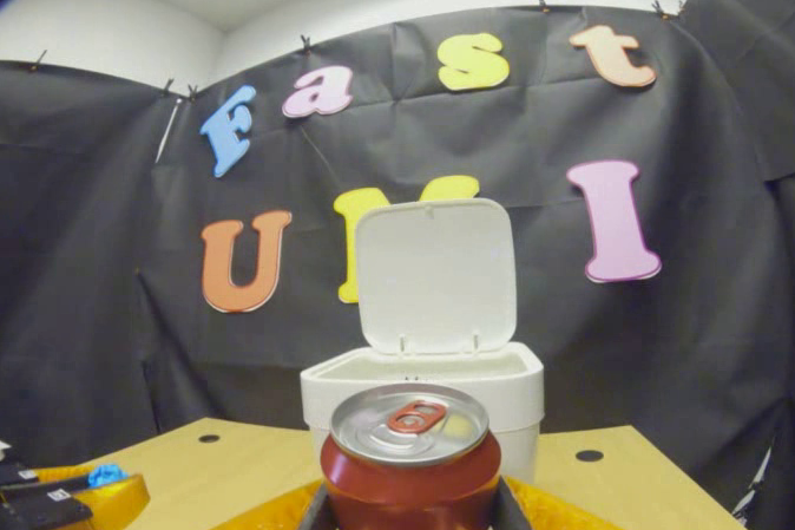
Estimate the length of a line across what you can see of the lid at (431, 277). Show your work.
True size ~ 19.3 cm
Opposite edges: (357, 281), (514, 273)
Apparent size = sqrt((514 - 357)**2 + (281 - 273)**2) = 157 px
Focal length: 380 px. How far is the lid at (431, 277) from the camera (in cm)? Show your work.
Depth = focal length * true size / apparent size = 380 * 19.3 / 157 = 46.7 cm
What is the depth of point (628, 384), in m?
0.73
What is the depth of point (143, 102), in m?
0.90
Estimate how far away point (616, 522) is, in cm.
41.2
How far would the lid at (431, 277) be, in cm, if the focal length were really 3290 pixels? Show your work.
Depth = focal length * true size / apparent size = 3290 * 19.3 / 157 = 404.4 cm
